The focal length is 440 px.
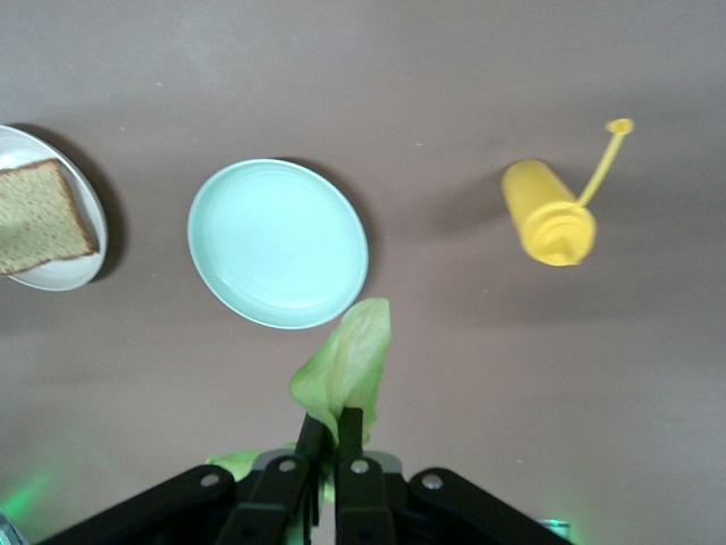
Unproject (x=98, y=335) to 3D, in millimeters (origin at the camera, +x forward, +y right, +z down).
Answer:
(606, -372, 85)

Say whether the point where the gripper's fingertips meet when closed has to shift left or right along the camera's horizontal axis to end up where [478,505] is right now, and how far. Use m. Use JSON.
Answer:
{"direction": "right", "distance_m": 0.037}

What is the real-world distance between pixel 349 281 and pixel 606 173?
0.277 metres

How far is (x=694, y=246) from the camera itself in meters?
0.430

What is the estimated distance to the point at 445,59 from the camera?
39.1cm

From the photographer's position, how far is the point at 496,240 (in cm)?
45.9

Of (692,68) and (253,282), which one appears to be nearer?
(692,68)

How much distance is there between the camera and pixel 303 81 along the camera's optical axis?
0.417 meters

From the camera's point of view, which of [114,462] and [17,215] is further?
[114,462]

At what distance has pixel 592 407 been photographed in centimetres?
53.8

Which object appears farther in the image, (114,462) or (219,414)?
(114,462)

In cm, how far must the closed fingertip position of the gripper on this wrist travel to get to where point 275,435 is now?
52.5

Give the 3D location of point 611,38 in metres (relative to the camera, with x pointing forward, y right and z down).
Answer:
(0.364, 0.206, -0.198)

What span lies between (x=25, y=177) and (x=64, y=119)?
0.258ft

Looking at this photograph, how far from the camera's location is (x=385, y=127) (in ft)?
1.393

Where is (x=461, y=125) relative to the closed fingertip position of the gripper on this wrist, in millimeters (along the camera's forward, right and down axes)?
(249, 101, -200)

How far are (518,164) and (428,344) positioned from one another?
233 millimetres

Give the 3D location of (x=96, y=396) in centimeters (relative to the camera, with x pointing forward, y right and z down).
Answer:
(66.3, -41.0, 18.6)

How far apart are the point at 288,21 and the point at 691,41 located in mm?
342

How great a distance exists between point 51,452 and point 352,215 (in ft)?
2.311

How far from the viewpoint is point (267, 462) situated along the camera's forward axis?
123mm

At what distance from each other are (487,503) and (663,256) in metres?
0.439

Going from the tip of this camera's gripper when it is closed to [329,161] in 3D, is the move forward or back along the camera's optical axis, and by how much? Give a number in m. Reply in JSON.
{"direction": "forward", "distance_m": 0.284}

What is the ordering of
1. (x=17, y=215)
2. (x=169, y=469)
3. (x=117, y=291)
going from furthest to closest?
(x=169, y=469)
(x=117, y=291)
(x=17, y=215)

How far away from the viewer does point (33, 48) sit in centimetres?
44.1

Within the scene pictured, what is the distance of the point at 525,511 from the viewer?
0.640m

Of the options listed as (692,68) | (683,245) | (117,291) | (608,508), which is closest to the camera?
(692,68)
